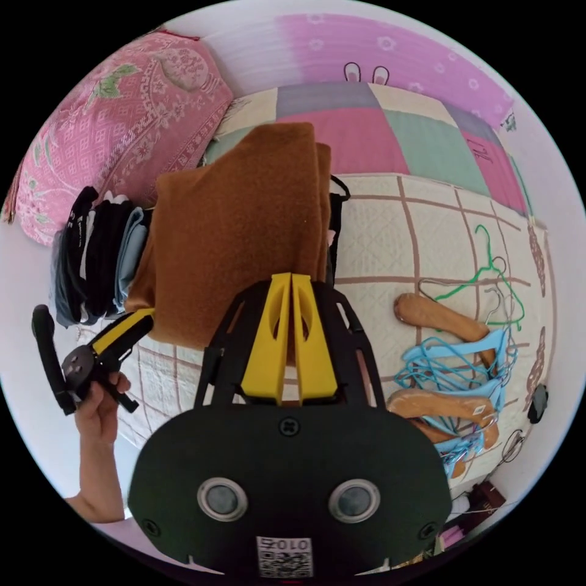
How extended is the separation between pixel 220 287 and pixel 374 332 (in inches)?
9.14

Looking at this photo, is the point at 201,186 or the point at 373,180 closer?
the point at 201,186

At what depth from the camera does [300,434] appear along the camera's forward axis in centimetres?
4.2

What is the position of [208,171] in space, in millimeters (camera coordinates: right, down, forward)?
(-83, -127, 130)

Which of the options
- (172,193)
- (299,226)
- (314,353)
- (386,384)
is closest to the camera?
(314,353)

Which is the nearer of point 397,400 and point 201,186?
point 201,186

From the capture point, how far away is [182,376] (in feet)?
0.978

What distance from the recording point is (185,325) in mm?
152

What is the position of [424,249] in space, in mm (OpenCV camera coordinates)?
(239, -88, 242)

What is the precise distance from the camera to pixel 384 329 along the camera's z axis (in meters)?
0.246

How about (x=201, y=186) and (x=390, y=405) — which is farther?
(x=390, y=405)

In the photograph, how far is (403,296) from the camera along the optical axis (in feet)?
0.772

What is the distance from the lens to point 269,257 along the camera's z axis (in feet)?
0.406

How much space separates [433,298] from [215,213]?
33.8cm

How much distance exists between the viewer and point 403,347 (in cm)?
23.6

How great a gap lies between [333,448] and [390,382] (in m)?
0.263

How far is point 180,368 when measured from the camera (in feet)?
0.985

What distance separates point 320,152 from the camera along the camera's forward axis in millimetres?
134

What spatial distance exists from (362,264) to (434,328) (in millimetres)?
165

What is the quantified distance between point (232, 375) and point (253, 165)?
6.14 inches

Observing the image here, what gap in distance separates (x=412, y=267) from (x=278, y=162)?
26.2 centimetres

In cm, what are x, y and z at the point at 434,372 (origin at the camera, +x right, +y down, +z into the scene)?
(24.2, 12.4, 20.9)

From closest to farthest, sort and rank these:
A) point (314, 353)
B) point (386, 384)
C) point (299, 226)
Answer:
1. point (314, 353)
2. point (299, 226)
3. point (386, 384)
